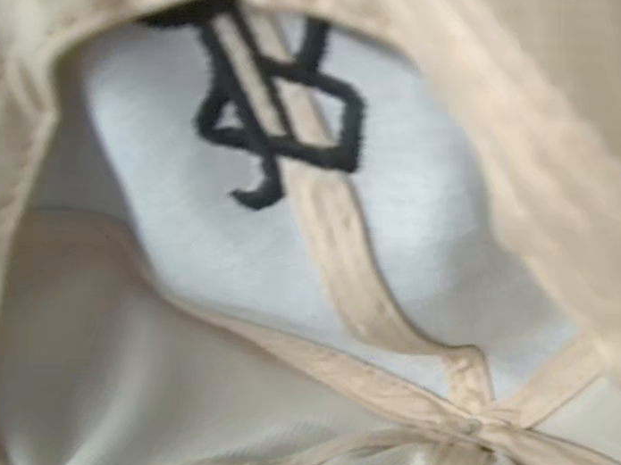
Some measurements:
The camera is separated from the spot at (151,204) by 15.1 centimetres.
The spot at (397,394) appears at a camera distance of 18.2 centimetres.
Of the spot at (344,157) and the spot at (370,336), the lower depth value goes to the spot at (344,157).
